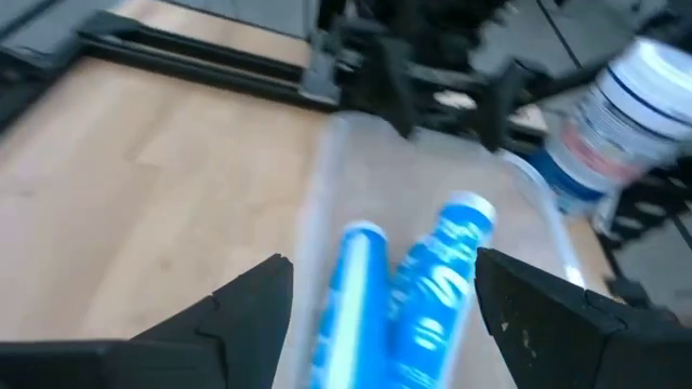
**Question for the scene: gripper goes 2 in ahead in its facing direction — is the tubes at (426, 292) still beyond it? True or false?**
True.

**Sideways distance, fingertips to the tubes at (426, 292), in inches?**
Right: 2.0 in.

